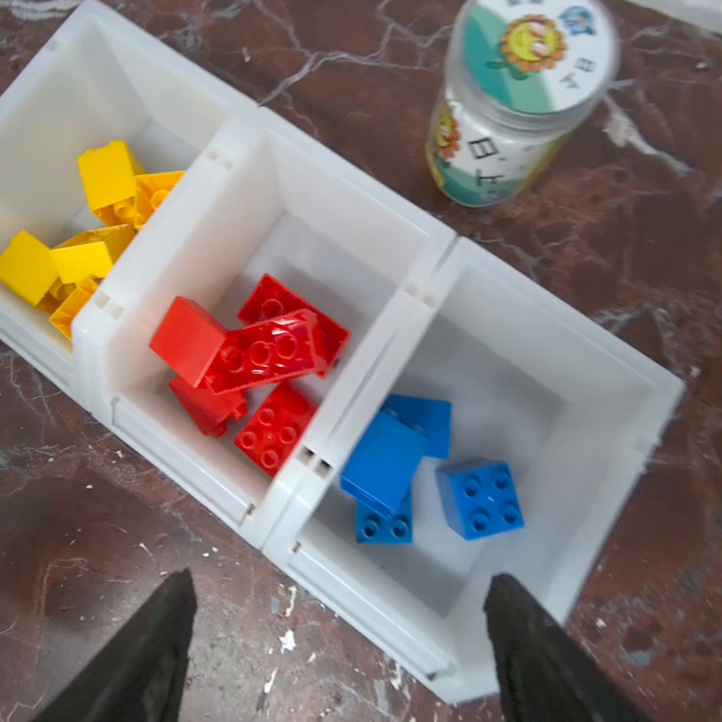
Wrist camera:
To place the yellow lego at pixel <25, 268> at the blue brick at pixel <476, 485>, which direction across the image would it travel, left or right?
Right.

Which way, up or down in the image, would the yellow lego at pixel <25, 268> have to slide to end up at the blue brick at pixel <476, 485>?
Down.

